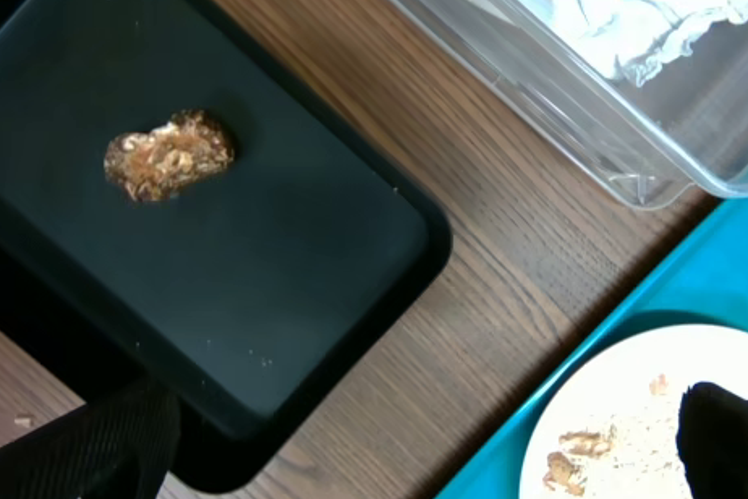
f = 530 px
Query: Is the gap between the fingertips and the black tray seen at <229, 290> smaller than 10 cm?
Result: no
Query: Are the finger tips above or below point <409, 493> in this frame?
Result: above
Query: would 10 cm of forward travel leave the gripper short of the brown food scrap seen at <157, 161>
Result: yes
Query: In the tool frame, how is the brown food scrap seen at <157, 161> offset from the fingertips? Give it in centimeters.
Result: 14.2 cm left, 2.2 cm down, 18.6 cm forward
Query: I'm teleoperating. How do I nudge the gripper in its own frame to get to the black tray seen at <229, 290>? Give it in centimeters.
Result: 11.4 cm left, 9.6 cm down, 17.7 cm forward
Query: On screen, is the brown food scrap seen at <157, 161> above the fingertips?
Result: yes
